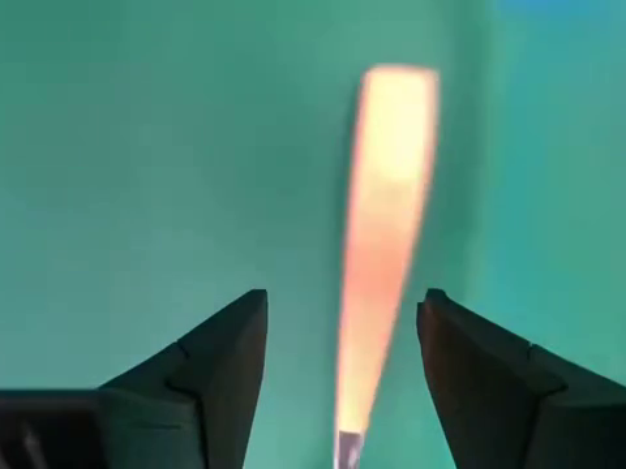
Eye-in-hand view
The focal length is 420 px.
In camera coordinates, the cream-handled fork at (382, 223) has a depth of 13 centimetres.
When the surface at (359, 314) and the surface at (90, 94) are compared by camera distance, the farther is the surface at (359, 314).
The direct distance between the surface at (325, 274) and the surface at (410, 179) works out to 4 centimetres.
